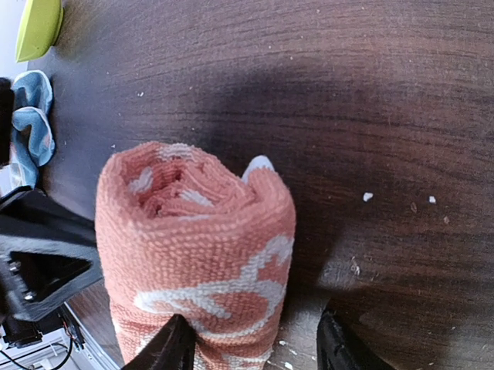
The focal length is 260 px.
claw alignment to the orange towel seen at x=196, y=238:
Left: 0.6in, up: 1.9in
